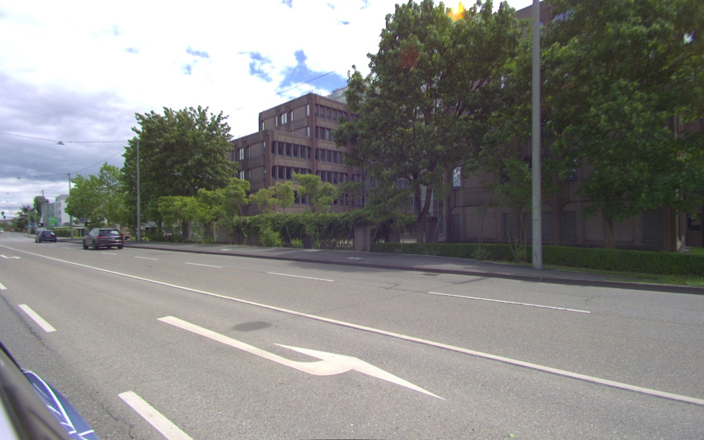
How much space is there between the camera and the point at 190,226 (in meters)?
33.0

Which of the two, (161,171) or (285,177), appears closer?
(161,171)

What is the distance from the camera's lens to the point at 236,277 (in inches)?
446

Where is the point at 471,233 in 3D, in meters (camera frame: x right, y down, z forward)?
(9.18, 1.06, 26.82)

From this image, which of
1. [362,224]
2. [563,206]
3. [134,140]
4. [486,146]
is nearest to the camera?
[486,146]

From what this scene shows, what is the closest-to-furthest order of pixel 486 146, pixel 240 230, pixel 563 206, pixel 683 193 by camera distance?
pixel 683 193 → pixel 486 146 → pixel 563 206 → pixel 240 230

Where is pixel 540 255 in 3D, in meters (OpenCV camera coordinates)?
(8.12, 1.49, 15.33)

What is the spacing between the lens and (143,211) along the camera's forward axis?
40.1 metres

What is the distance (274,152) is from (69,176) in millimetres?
34775

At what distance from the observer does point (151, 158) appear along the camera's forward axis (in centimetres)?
4008

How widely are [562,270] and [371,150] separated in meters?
9.23

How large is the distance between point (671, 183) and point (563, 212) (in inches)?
465

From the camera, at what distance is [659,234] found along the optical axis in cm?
1957

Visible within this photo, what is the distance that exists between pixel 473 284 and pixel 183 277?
873 centimetres

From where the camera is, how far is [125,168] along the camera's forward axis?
44.1m

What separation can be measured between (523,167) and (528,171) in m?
1.89

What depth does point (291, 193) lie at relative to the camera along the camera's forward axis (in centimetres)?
2346

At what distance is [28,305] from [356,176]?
5065 centimetres

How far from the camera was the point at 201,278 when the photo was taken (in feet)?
37.1

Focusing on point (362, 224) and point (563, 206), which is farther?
point (563, 206)

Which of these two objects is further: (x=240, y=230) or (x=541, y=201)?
(x=240, y=230)

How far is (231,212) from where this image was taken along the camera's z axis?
27.7 meters

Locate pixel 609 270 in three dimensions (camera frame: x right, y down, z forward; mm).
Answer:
(9968, 1887, 13886)
